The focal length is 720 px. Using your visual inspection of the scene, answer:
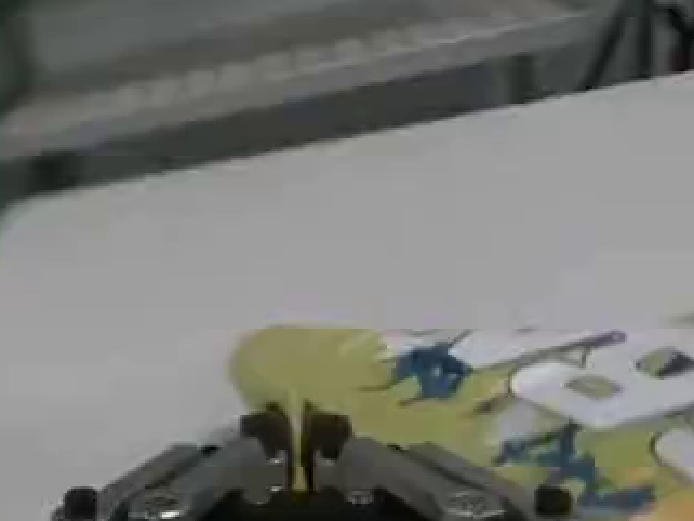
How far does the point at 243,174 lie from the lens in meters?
0.567

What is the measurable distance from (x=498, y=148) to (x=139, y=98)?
669mm

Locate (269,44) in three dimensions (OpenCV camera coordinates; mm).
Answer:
(-133, -361, 1181)

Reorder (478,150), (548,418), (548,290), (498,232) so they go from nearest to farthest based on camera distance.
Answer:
(548,418)
(548,290)
(498,232)
(478,150)

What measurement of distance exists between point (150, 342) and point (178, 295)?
4.7 cm

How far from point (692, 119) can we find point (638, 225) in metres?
0.158

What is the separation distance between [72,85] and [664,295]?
105.5 cm

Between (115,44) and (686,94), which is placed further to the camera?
(115,44)

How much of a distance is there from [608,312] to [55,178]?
1.237m

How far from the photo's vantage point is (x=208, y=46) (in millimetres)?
1221

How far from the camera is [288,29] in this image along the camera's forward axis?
1.234 meters

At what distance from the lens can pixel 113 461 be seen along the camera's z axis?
311 mm

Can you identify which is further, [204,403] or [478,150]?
[478,150]

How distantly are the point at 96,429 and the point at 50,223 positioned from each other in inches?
10.50

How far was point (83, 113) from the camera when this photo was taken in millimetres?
1022

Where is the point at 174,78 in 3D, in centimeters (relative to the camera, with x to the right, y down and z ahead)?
(-27.5, -28.8, 110.1)

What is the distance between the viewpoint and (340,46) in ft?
3.666

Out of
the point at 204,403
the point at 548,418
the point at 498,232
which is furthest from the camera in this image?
the point at 498,232

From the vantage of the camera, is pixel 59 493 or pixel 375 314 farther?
pixel 375 314

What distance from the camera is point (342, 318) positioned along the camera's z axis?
38.4cm

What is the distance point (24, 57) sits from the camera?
49.58 inches

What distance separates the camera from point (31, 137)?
98.7cm

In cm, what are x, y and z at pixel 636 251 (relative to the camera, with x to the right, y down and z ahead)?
(15.2, -0.5, 40.4)
